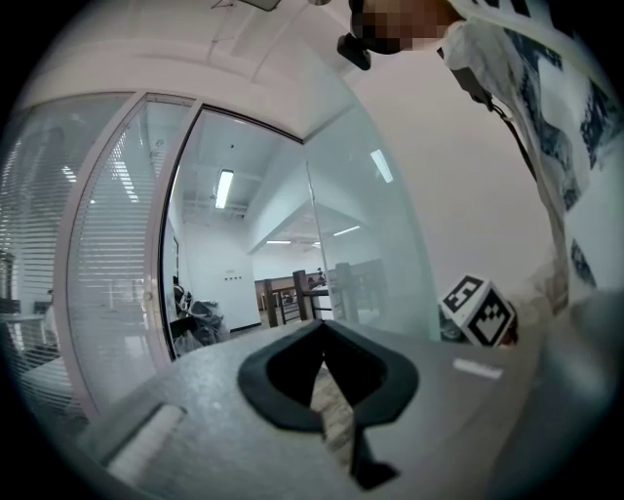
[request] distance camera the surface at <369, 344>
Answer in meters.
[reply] 0.066 meters
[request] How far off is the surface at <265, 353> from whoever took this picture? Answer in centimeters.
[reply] 5.9 centimeters
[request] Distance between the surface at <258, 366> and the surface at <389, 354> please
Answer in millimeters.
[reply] 59 millimeters
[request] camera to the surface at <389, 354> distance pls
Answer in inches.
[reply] 2.2 inches
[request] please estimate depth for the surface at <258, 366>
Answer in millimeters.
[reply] 50 millimeters
